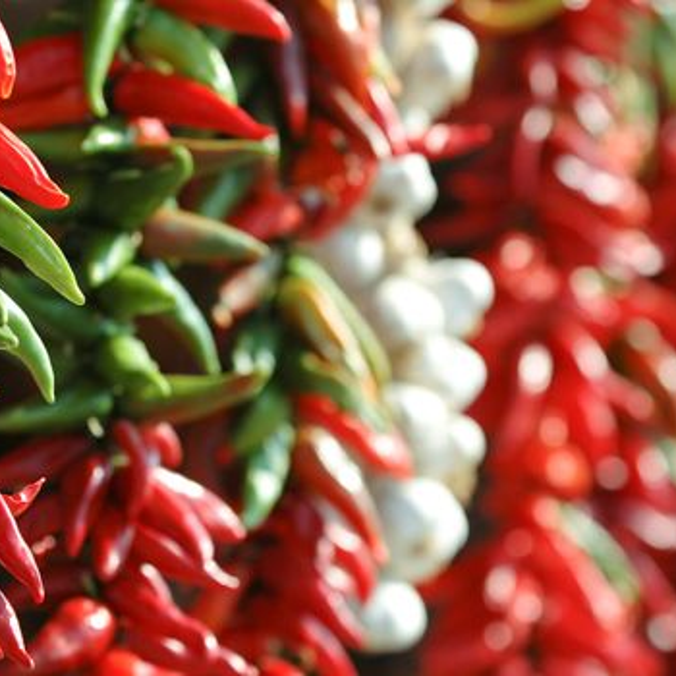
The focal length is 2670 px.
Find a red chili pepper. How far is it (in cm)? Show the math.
Pixel: (182, 103)
Edges: (116, 84), (275, 132)
Span in pixels = sqrt((275 - 116)^2 + (132 - 84)^2) = 166 px
Real span ≈ 6.2 cm
Depth = focal length * real span / span in pixels = 2670 * 6.2 / 166 = 99.7 cm
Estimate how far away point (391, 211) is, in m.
1.157
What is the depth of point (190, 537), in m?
0.980
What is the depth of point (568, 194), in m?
1.309
